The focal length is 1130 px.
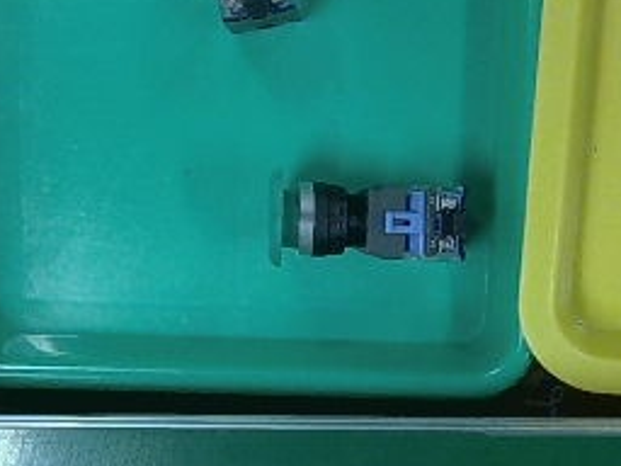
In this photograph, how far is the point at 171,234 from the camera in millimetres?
486

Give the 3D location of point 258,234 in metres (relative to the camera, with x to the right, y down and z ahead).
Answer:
(-0.022, 0.001, 0.484)

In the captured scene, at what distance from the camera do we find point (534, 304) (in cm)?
44.7

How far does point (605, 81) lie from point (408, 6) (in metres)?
0.09

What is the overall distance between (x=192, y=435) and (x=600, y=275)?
0.605ft

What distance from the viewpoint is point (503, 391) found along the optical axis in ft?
1.56

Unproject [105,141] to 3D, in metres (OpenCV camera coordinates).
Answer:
(-0.085, -0.037, 0.487)

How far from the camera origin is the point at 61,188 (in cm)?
48.8

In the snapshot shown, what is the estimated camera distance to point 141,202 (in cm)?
48.6

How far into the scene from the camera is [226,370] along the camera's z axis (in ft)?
1.52

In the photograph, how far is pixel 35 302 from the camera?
1.606 feet

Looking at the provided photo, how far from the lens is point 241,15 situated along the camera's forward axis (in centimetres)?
45.0

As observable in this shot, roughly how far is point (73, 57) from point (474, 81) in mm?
166

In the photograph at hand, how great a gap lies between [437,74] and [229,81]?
3.41 inches

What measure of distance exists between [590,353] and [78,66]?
0.791ft

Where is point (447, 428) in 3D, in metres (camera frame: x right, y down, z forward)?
(0.051, 0.072, 0.412)

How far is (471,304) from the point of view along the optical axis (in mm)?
478

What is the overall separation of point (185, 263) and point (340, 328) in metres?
0.07
